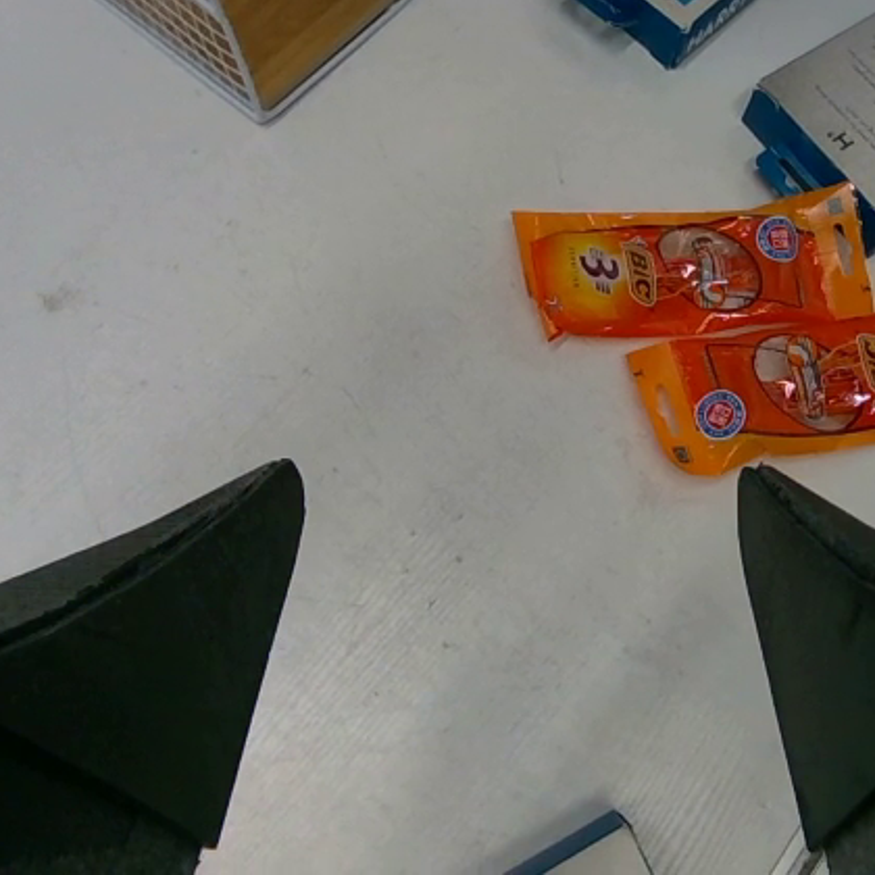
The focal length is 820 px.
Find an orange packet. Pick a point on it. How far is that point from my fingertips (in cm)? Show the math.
Where the fingertips would meet: pixel (522, 478), depth ≈ 14.9 cm
Orange packet: pixel (842, 384), depth ≈ 41.2 cm
Ahead = object depth - fingertip depth = 41.2 - 14.9 = 26.3 cm
Right of the fingertips ≈ 15.2 cm
Down from the fingertips ≈ -1.7 cm
Distance = √(ahead² + right² + down²) = √(26.3² + 15.2² + (-1.7)²) = 30.4 cm
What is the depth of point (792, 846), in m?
0.358
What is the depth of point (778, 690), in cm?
12.6
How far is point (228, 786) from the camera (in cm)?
11.6
